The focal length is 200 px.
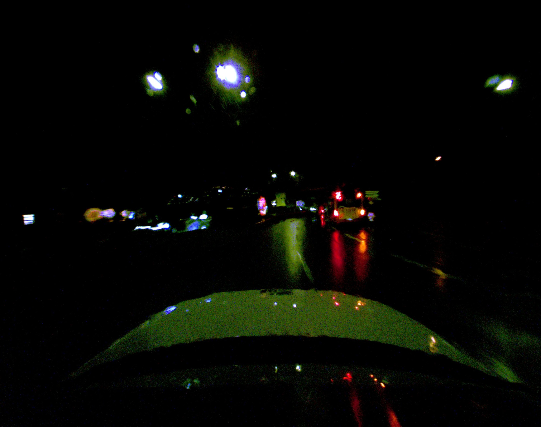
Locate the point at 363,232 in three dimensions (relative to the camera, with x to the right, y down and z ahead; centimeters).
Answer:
(783, 173, 1773)

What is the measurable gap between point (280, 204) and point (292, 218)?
427cm

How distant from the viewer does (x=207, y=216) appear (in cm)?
2867

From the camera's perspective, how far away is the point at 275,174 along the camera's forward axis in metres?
45.7

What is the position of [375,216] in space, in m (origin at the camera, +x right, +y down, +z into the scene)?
(10.70, 0.43, 21.44)

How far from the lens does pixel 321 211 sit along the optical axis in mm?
55907

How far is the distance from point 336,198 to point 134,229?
19314mm

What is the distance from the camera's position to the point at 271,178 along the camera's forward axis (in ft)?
150

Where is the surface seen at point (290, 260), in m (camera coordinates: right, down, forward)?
(0.50, 1.47, 6.26)

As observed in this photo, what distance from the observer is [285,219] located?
1814 inches

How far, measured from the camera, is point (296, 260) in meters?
6.21

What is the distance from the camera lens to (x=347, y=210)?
18034mm

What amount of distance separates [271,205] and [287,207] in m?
3.71

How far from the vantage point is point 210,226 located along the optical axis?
19.9 m

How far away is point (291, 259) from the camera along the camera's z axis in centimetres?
635
